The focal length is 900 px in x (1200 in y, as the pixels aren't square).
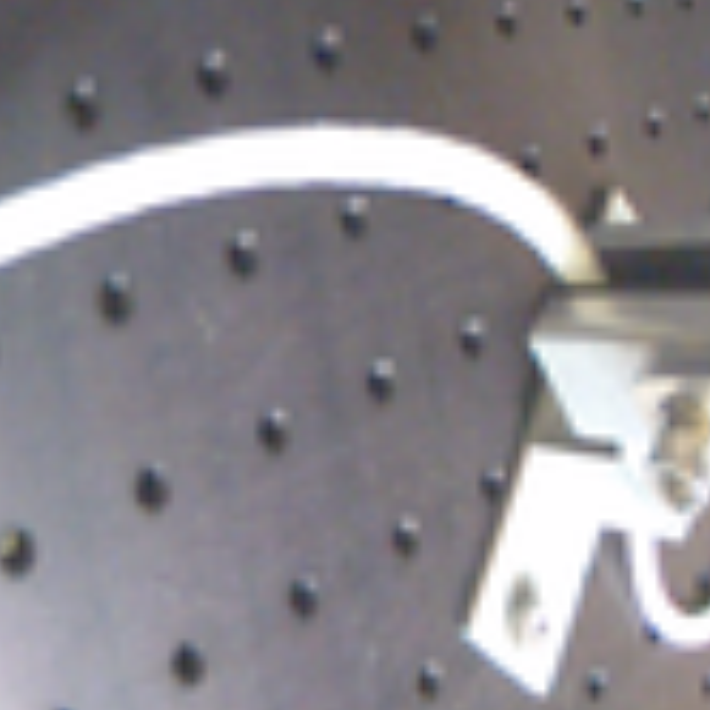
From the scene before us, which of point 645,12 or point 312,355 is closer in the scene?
point 312,355

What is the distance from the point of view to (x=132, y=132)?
0.465ft

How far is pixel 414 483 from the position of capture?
175 millimetres

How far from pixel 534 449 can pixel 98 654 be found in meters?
0.097

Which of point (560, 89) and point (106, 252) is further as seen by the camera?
point (560, 89)

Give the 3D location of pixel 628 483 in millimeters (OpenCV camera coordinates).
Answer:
(58, 20, 183)

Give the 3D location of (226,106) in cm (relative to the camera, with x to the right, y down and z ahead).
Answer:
(-2.2, -3.2, 15.2)

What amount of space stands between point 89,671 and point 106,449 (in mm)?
27

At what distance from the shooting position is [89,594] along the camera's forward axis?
13.8 cm

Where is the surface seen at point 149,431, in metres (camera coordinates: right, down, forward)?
(-0.033, 0.009, 0.144)

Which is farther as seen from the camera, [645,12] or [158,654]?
[645,12]

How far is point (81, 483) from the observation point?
13.7 centimetres

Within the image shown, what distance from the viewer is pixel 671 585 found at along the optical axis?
0.735 feet

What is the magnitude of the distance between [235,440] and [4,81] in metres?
0.059

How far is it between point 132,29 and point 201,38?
0.49 inches

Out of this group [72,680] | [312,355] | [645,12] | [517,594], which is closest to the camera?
[72,680]

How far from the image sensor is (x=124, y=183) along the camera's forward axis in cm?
12.1

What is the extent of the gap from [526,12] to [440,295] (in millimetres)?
55

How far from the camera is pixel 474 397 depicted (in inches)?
7.23

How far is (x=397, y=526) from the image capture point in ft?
0.577

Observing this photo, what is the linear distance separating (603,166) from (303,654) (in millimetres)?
112

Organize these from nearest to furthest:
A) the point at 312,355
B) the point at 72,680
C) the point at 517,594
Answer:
the point at 72,680 → the point at 312,355 → the point at 517,594

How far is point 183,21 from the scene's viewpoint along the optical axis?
147 millimetres
